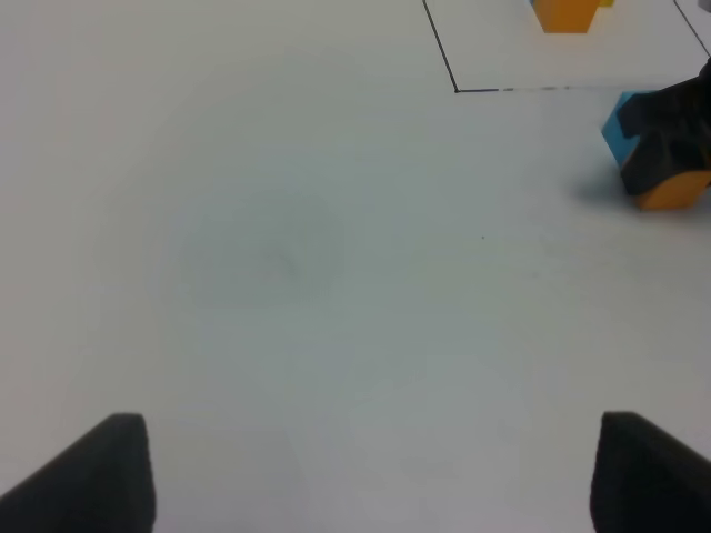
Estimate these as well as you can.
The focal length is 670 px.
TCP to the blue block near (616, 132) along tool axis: 39.4 centimetres
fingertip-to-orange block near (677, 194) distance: 41.2 centimetres
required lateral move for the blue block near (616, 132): Right
